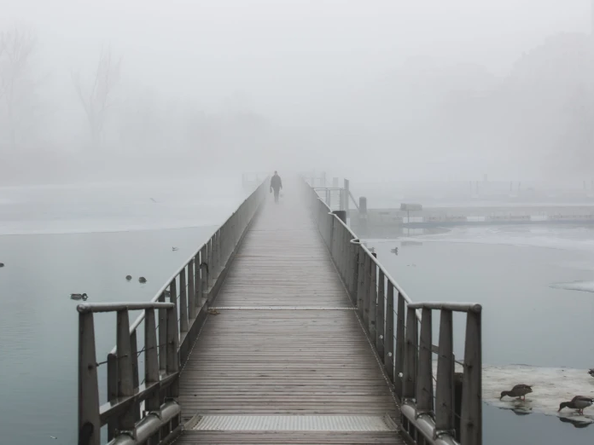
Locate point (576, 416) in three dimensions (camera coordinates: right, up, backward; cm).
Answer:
(599, -416, -1621)

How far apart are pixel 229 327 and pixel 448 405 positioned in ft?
17.8

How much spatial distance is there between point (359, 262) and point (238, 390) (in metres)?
3.89

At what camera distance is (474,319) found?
4.39 meters

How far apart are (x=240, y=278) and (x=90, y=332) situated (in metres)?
9.48

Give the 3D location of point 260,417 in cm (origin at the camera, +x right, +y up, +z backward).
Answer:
(-32, -171, -661)

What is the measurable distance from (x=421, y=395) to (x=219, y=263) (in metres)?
7.95

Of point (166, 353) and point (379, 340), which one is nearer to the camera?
point (166, 353)

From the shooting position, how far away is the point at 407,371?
6526 millimetres

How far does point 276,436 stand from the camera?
5877 mm

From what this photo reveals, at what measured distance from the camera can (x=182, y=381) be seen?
777cm

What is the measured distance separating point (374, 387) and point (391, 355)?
1.51 ft

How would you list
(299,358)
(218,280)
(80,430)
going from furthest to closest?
(218,280) → (299,358) → (80,430)

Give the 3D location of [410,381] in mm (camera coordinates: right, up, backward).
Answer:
(979, -1368, -6480)

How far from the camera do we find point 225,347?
915 centimetres

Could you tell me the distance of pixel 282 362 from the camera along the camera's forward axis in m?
8.48

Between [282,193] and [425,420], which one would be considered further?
[282,193]

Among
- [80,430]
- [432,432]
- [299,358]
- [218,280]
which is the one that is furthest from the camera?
[218,280]

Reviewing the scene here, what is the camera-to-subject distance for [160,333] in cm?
691

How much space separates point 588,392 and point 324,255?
7.44 meters

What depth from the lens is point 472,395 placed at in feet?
14.8

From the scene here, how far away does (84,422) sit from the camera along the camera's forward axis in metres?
4.34
